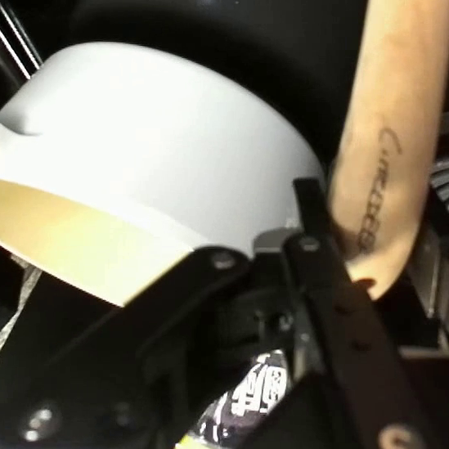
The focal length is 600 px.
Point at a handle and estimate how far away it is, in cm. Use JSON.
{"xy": [379, 188], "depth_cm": 14.5}
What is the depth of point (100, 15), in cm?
36.9
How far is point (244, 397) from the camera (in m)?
0.552
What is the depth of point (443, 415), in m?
0.083
